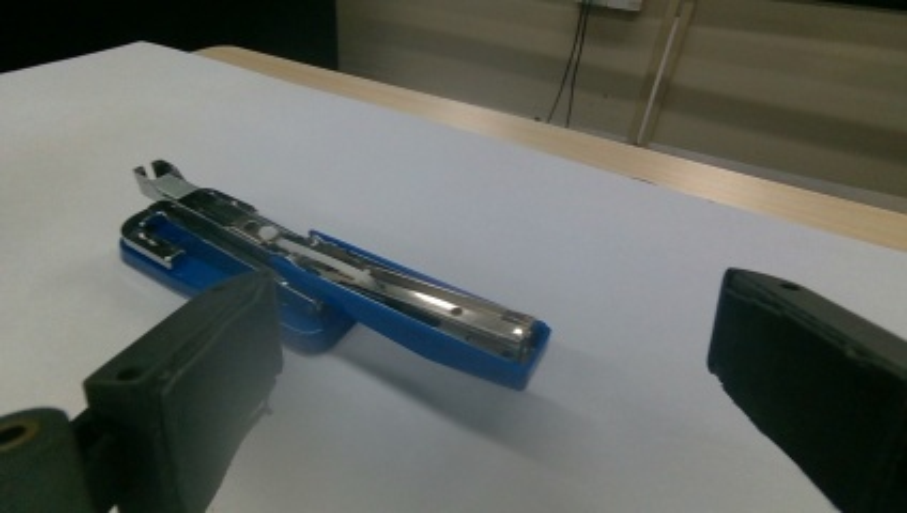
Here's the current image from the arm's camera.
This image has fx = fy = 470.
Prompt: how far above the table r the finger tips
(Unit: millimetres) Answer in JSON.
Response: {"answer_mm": 79}

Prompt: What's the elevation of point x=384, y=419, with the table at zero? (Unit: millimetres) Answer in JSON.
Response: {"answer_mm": 0}

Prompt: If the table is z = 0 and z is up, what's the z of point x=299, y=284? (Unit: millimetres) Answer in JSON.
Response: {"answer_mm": 23}

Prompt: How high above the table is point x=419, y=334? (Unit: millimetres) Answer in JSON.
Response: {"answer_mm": 27}

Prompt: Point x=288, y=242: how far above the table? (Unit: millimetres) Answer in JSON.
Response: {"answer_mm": 31}

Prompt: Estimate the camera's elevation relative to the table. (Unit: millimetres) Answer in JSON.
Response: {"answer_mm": 155}

